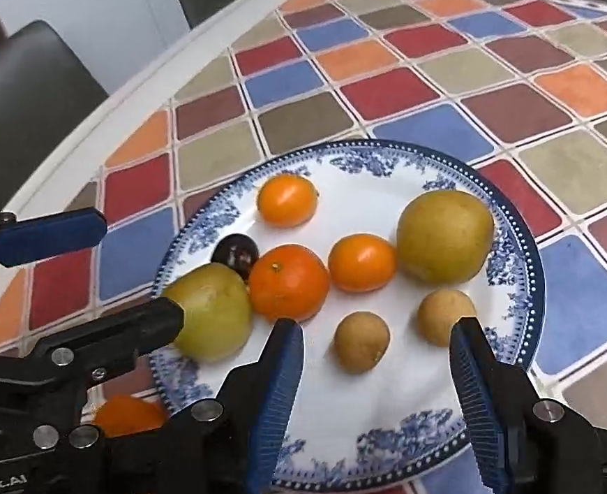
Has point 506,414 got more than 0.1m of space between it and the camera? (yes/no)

No.

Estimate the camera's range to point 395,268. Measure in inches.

8.5

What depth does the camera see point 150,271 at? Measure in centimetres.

27.9

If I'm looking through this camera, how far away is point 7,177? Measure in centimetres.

66.4

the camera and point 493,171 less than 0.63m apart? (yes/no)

Yes.

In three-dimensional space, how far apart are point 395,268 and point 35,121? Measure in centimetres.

77.1

